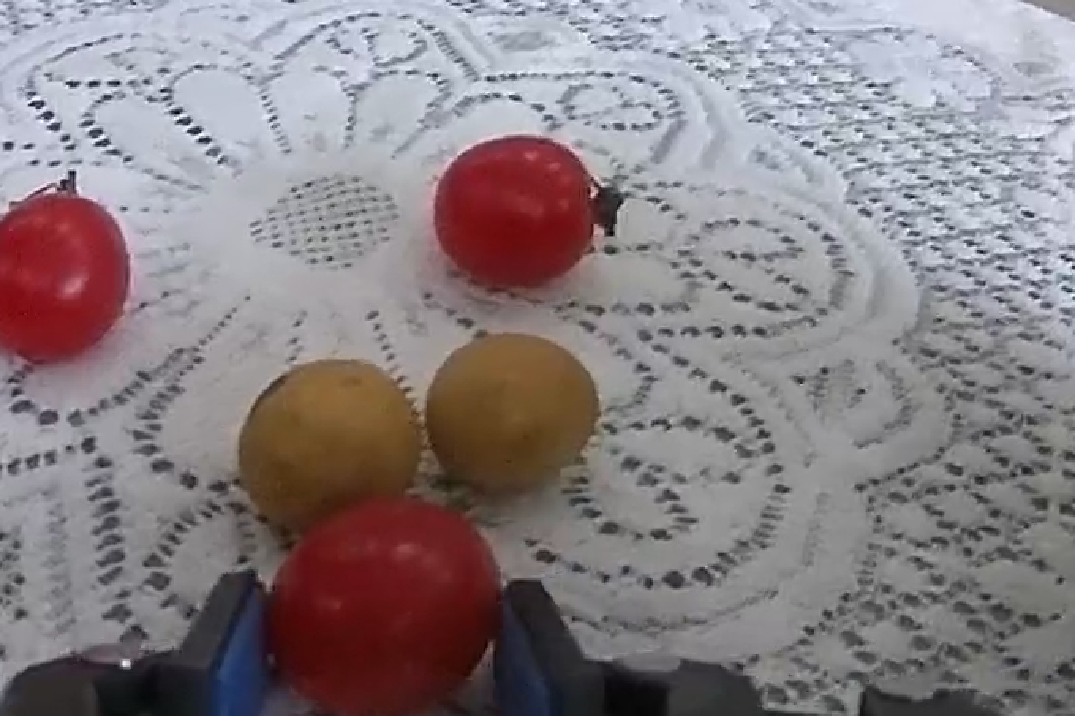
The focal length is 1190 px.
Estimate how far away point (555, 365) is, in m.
0.190
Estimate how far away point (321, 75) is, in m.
0.310
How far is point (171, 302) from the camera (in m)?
0.233
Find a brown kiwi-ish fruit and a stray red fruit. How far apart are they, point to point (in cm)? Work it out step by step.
Brown kiwi-ish fruit: pixel (511, 400), depth ≈ 18.6 cm
Stray red fruit: pixel (388, 601), depth ≈ 13.7 cm
Offset across the image ≈ 2.8 cm
Depth offset = 18.6 - 13.7 = 4.9 cm
Distance = √(offset across the image² + depth offset²) = √(2.8² + 4.9²) = 5.6 cm
